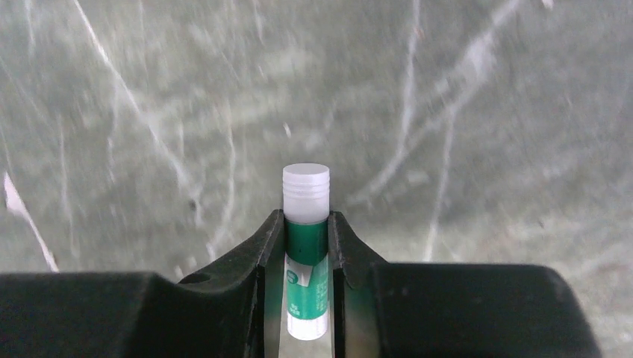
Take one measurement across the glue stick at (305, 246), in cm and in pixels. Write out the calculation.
Real size ≈ 8.1 cm
Endpoints: (305, 163), (305, 339)
Apparent size = 339 − 163 = 176 px
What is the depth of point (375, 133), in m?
0.143
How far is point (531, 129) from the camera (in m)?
0.138
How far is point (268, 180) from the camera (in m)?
0.153
